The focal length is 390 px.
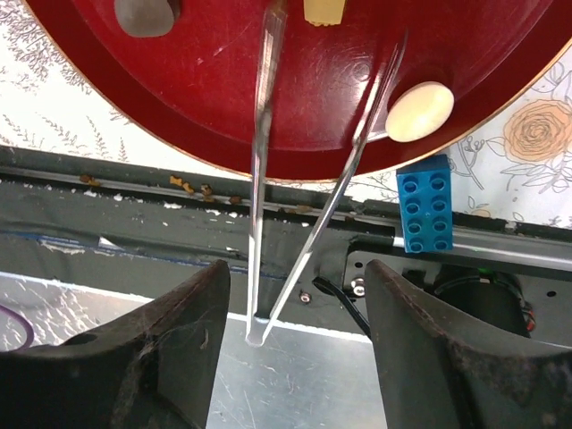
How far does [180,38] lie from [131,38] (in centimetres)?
3.2

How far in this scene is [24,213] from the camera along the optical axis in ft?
1.18

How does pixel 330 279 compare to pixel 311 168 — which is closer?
pixel 311 168

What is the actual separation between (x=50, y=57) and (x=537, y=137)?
1.032 feet

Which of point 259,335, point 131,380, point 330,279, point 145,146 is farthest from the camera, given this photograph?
point 259,335

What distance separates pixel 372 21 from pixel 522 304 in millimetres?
227

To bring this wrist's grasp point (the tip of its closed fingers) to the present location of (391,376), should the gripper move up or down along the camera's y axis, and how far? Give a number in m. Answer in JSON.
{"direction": "down", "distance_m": 0.025}

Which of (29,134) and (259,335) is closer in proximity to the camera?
(29,134)

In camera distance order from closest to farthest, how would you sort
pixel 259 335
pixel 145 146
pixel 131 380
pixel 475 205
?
pixel 131 380, pixel 475 205, pixel 145 146, pixel 259 335

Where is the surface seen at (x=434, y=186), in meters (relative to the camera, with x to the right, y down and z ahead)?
(0.091, -0.017, 0.234)

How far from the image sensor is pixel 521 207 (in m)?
0.25

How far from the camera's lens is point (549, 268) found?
0.27 m

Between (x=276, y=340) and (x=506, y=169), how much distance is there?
262 millimetres

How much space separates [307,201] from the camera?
1.000 feet

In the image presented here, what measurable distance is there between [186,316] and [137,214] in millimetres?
259

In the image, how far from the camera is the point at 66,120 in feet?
0.95

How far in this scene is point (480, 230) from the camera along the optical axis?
10.85 inches

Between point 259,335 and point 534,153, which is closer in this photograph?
point 534,153

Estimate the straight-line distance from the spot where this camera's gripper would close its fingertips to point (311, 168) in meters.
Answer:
0.11

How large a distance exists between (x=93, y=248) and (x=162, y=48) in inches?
8.30

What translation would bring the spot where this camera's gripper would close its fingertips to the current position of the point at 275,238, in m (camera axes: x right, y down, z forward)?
(-0.012, -0.001, 0.162)

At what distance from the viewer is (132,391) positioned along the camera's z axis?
0.211 feet

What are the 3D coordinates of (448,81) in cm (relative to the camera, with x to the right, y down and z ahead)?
(9.0, -7.4, 21.2)

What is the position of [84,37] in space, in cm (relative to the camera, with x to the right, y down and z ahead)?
(-12.1, -10.6, 23.6)

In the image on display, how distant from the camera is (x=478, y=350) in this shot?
0.06m

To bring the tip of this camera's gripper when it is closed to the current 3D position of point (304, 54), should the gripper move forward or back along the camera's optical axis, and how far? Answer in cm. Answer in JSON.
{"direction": "forward", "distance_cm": 7.3}

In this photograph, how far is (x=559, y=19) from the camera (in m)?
0.18
